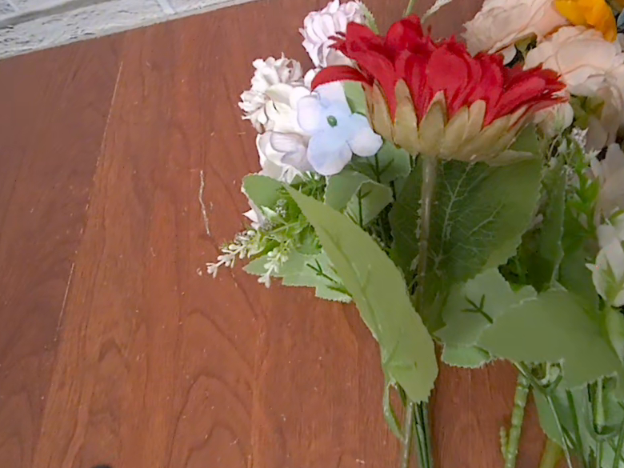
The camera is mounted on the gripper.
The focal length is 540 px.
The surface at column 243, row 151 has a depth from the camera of 41.1 centimeters.
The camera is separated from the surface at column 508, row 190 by 20.8 centimeters.
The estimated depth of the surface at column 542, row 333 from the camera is 17.5 centimeters.
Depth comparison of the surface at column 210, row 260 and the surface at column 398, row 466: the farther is the surface at column 210, row 260.
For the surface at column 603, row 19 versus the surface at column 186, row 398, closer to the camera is the surface at column 603, row 19.
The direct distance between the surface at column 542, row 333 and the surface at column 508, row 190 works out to 5.8 centimeters.
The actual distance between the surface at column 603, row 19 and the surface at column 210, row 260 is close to 29.1 centimeters.
